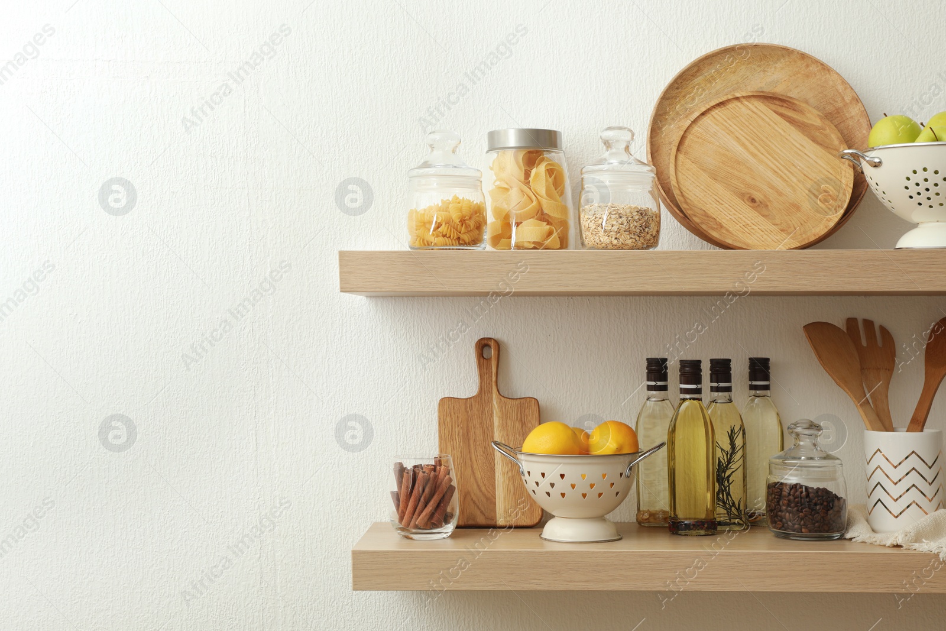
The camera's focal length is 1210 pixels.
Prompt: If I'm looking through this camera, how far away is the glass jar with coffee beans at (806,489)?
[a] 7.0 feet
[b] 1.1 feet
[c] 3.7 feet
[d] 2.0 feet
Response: a

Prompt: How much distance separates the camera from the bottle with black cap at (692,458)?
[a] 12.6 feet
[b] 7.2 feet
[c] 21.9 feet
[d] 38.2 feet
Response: b

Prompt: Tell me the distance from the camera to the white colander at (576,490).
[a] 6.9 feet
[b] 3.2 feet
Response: a

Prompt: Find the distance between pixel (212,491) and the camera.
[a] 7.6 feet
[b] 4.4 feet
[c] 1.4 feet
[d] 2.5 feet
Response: a

